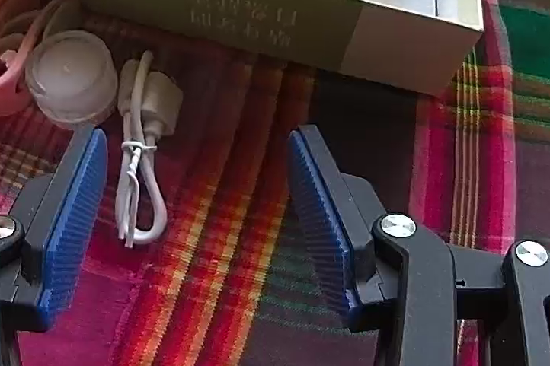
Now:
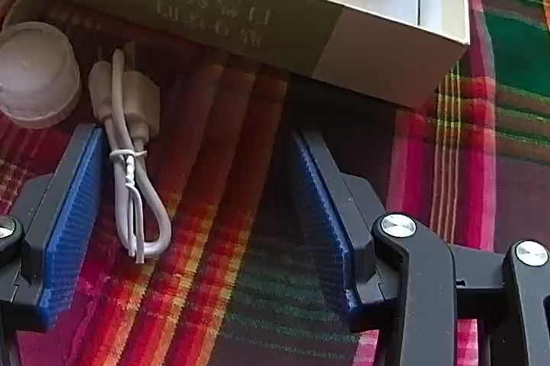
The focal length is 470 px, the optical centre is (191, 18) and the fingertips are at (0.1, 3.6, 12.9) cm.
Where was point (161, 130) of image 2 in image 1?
[179, 127]
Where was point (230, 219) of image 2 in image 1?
[263, 207]
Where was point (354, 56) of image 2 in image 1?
[376, 49]
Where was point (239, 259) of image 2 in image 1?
[272, 244]
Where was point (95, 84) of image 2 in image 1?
[123, 85]
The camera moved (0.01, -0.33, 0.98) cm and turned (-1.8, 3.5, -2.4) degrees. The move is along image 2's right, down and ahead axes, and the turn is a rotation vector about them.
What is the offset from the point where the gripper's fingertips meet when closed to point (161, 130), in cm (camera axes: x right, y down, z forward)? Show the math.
Match in image 1: (179, 127)
Lens distortion: small
Corrected for the turn = (179, 127) rotated by (1.8, -3.5, 2.4) degrees = (146, 111)
Shift in y = 111 - 130 = -19 px
Pixels from centre = 111 - 18 = 93 px
Depth = (focal length × move down - pixels from centre × move ahead) / shift = (470 × (-0.33) - 93 × 0.98) / (-19) = (-155.1 - 91.14) / (-19) = -246.24 / (-19) = 13.0 cm
Right of the camera = (x - centre x) × depth / focal length = (161 - 191) × 13.0 / 470 = -0.8 cm
Down from the camera = (y - centre y) × depth / focal length = (130 - 18) × 13.0 / 470 = 3.1 cm
Offset = (right, down, depth) - fingertips = (-0.8, 3.1, 13.0) - (0.1, 3.6, 12.9) = (-0.9, -0.5, 0.1) cm
Would closing now pinch that exact spot? yes
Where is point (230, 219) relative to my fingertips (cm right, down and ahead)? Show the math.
Match in image 1: (263, 207)
Lens distortion: noticeable, but triangulation still works here
Corrected for the turn = (263, 207) rotated by (1.8, -3.5, 2.4) degrees = (226, 191)
Shift in y = 191 - 219 = -28 px
Pixels from centre = 191 - 18 = 173 px
Depth = (focal length × move down - pixels from centre × move ahead) / shift = (470 × (-0.33) - 173 × 0.98) / (-28) = (-155.1 - 169.54) / (-28) = -324.64 / (-28) = 11.6 cm
Right of the camera ≈ 1.0 cm
Down from the camera ≈ 5.3 cm
Offset = (right, down, depth) - fingertips = (1.0, 5.3, 11.6) - (0.1, 3.6, 12.9) = (0.9, 1.7, -1.3) cm
Would closing now pinch that exact spot? maybe
